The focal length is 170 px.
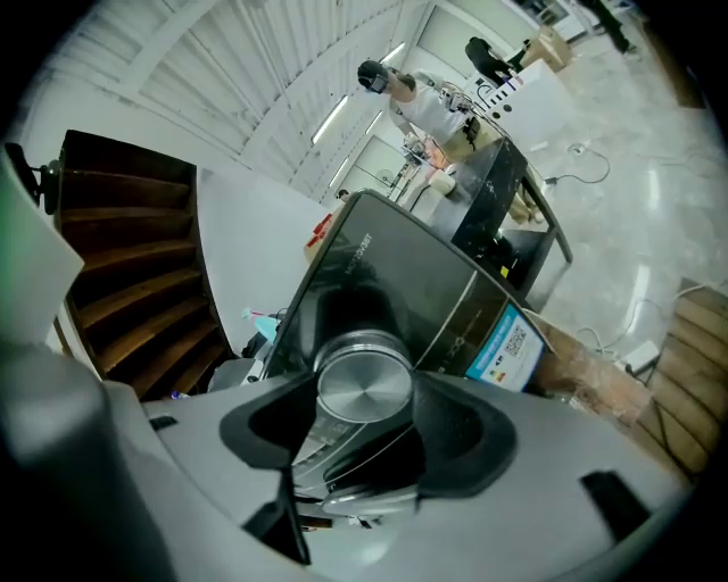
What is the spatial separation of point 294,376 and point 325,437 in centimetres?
9.7

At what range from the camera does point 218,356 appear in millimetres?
1353

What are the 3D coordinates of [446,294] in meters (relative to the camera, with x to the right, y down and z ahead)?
(0.054, 0.006, 0.106)

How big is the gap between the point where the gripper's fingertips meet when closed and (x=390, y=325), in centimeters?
3.7

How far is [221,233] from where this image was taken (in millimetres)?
1271

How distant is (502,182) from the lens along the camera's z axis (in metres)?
0.447

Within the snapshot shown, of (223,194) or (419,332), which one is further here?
(223,194)

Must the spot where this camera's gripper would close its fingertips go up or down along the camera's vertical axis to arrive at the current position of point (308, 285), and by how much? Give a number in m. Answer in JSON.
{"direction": "up", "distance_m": 0.053}

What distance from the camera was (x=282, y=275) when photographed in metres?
1.490

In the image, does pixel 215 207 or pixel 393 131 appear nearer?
pixel 215 207

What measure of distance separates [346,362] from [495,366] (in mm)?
131

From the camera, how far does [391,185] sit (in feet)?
18.496

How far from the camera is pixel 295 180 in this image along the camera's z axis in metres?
3.396

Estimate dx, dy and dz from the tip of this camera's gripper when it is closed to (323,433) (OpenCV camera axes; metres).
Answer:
(-0.028, 0.077, 0.015)

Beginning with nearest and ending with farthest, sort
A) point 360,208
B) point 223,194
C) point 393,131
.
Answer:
point 360,208 < point 223,194 < point 393,131

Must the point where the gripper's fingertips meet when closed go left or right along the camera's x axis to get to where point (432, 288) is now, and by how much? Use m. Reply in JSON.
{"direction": "right", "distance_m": 0.051}

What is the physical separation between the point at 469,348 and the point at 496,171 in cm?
66.1

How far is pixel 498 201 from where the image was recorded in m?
0.467

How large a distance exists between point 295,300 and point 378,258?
0.056m

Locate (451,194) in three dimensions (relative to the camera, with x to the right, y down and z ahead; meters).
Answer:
(0.373, -0.390, 0.636)

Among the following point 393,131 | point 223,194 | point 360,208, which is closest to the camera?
point 360,208

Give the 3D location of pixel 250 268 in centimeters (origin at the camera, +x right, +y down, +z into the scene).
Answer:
(-103.6, -16.0, 141.3)

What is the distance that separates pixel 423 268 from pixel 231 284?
1837 mm

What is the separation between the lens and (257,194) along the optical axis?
1280 millimetres

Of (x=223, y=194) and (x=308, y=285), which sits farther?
(x=223, y=194)

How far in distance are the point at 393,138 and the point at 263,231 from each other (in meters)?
6.171

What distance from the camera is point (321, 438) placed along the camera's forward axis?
12.3 cm
